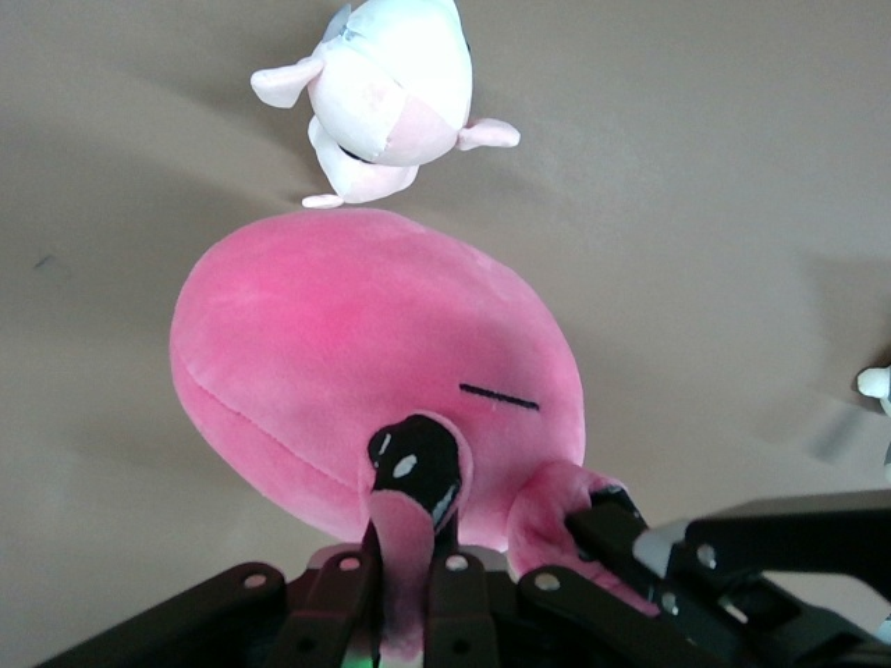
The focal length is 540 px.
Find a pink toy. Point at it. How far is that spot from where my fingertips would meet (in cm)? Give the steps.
Where the fingertips would meet: pixel (416, 543), depth ≈ 16.4 cm
Pink toy: pixel (372, 369), depth ≈ 16.5 cm
Ahead = object depth − fingertip depth = 16.5 − 16.4 = 0.1 cm
Right of the fingertips ≈ -1.3 cm
Down from the fingertips ≈ -5.3 cm
Straight-line distance = √(ahead² + right² + down²) = √(0.1² + (-1.3)² + (-5.3)²) = 5.5 cm
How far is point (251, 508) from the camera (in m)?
0.57
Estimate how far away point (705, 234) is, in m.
0.58
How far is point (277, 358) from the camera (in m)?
0.17
